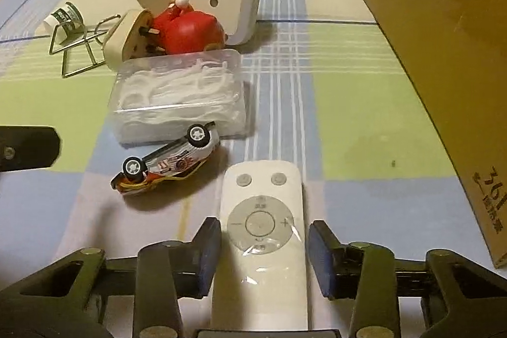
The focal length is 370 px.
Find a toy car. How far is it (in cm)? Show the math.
Location: (180, 158)
Edges: (115, 189), (218, 136)
Size in the image = sqrt((218 - 115)^2 + (189 - 136)^2) = 116 px
Real size ≈ 6.3 cm
Depth = focal length * real size / size in the image = 370 * 6.3 / 116 = 20.1 cm
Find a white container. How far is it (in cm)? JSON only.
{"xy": [158, 96], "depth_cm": 22.1}
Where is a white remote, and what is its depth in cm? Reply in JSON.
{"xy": [260, 286], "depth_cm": 13.6}
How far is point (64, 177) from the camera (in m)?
0.21
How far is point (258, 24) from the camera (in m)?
0.32
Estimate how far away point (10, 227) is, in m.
0.18
